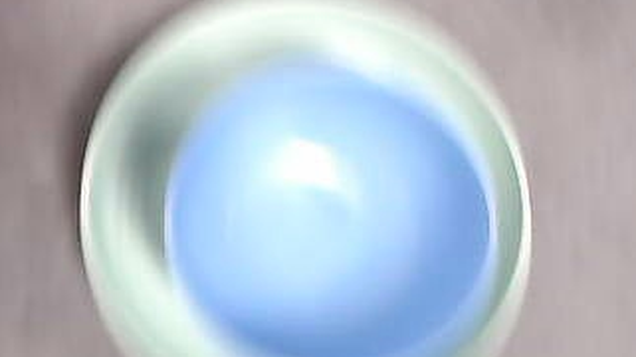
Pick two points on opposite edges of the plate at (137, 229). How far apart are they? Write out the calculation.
Actual span ≈ 20.0 cm
Edges: (80, 218), (530, 218)
Span in pixels = 530 - 80 = 450 px
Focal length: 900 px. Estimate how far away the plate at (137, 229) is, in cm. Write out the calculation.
Distance from the camera = focal length × actual span / span in pixels = 900 × 20.0 / 450 = 40.0 cm
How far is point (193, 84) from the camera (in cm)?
40.2
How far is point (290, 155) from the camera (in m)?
0.406
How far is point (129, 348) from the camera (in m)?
0.386
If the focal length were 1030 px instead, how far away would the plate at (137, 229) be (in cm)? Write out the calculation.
Distance from the camera = focal length × actual span / span in pixels = 1030 × 20.0 / 450 = 45.8 cm
